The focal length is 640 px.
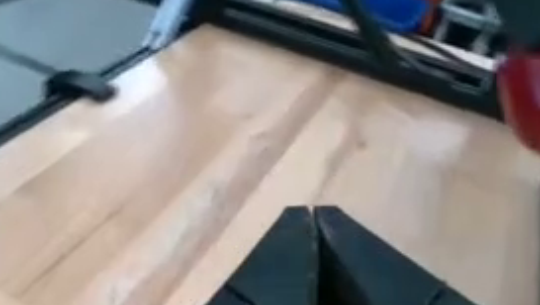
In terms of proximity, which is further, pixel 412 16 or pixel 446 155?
pixel 412 16

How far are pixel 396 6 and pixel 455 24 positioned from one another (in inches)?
12.00

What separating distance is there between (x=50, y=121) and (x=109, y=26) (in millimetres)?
2381

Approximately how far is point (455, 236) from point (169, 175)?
226 millimetres

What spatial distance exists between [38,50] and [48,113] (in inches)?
83.10

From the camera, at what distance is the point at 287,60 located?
28.54 inches

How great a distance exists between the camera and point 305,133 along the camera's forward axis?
59.1 cm

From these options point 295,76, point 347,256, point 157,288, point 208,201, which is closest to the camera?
point 347,256

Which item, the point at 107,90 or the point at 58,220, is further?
the point at 107,90

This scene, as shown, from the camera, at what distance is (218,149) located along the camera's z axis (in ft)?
1.769

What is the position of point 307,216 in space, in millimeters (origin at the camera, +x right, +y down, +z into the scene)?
(6, 10, 101)

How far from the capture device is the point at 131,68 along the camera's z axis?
0.633m

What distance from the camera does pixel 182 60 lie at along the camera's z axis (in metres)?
0.673

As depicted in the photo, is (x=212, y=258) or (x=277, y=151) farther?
(x=277, y=151)

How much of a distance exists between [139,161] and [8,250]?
134mm

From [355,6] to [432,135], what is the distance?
0.170m

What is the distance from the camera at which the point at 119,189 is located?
466mm

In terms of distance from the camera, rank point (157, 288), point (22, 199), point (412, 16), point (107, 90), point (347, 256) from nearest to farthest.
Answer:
point (347, 256) → point (157, 288) → point (22, 199) → point (107, 90) → point (412, 16)

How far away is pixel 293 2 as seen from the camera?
33.70 inches

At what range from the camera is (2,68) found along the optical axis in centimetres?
235.0

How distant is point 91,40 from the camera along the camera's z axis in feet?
8.658

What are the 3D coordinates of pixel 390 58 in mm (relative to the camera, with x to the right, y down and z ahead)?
(133, -105, 712)

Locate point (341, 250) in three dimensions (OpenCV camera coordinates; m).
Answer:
(0.009, 0.013, 0.086)
